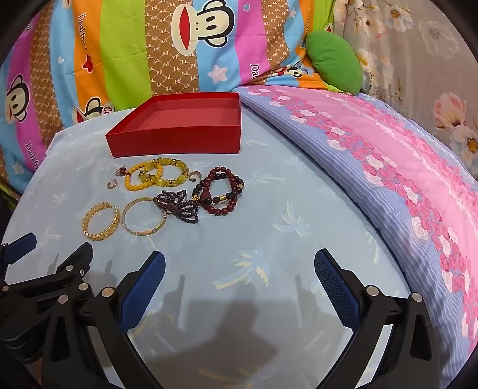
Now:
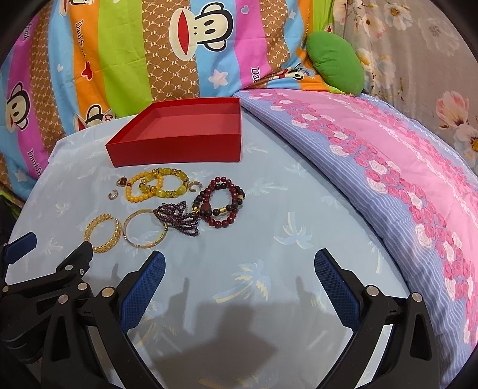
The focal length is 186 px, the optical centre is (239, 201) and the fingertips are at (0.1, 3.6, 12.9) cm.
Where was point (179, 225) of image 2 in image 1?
[178, 213]
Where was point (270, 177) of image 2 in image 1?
[269, 168]
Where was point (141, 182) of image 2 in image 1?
[141, 172]
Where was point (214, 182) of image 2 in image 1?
[214, 172]
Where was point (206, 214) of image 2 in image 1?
[206, 201]
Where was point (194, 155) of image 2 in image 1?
[194, 146]
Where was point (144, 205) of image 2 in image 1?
[143, 193]
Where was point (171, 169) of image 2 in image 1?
[171, 159]
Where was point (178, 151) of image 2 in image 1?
[178, 142]
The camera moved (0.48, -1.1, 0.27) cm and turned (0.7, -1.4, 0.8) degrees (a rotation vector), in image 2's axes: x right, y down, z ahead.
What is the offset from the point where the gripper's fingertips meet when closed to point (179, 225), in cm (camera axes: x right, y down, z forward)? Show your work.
Same point in image 1: (178, 213)
Lens distortion: small
Corrected for the turn = (178, 213) rotated by (-0.7, 1.4, -0.8) degrees = (183, 216)
Parallax in y = 216 - 225 = -9 px, too small to triangulate
Depth by eye ~ 20.1 cm
Right of the camera ~ -6.9 cm
Down from the camera ~ 2.8 cm
From the fingertips = (right, down, depth) - fingertips = (-6.9, 2.8, 20.1) - (0.1, 3.6, 12.9) = (-7.0, -0.8, 7.2) cm
Between the fingers? no
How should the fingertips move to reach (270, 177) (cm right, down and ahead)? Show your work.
Same point in image 1: (269, 168)
Lens distortion: small
Corrected for the turn = (269, 168) rotated by (-0.7, 1.4, -0.8) degrees = (273, 170)
Parallax in y = 170 - 177 = -7 px, too small to triangulate
Depth by eye ~ 27.1 cm
Right of the camera = (x - centre x) * depth / focal length = (270 - 239) * 27.1 / 186 = 4.5 cm
Down from the camera = (y - centre y) * depth / focal length = (177 - 201) * 27.1 / 186 = -3.5 cm
From the fingertips = (right, down, depth) - fingertips = (4.5, -3.5, 27.1) - (0.1, 3.6, 12.9) = (4.4, -7.1, 14.2) cm
Between the fingers? no
